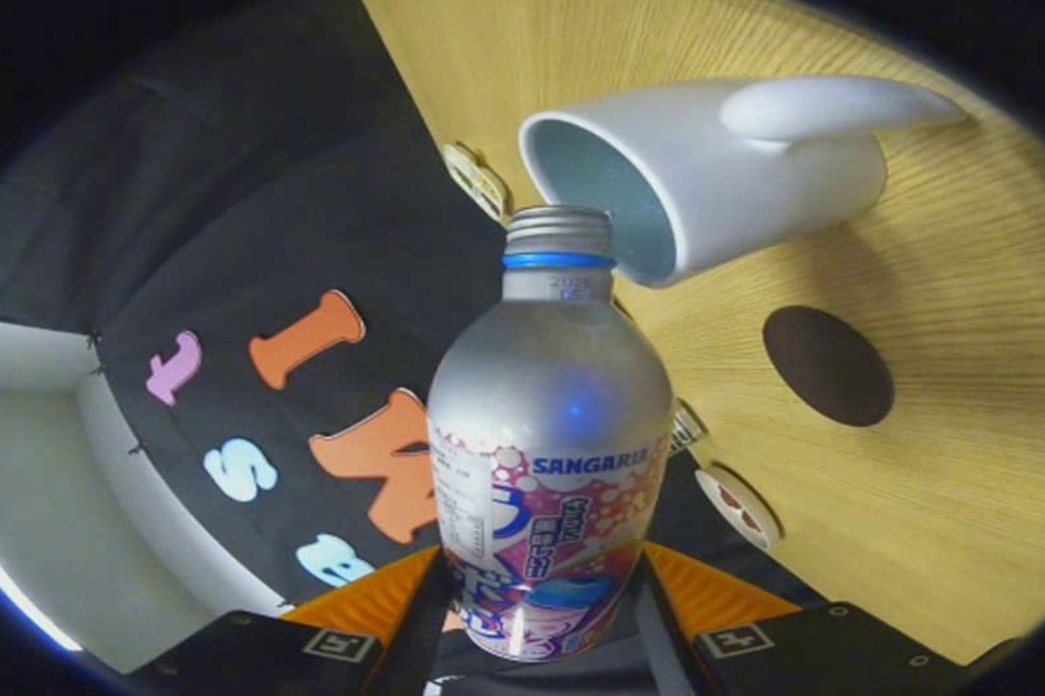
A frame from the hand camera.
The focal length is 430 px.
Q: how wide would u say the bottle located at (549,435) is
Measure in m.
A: 0.059
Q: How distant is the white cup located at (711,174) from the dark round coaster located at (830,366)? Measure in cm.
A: 18.4
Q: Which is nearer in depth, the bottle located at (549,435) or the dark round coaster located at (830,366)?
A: bottle
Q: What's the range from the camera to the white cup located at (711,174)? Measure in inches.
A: 2.9
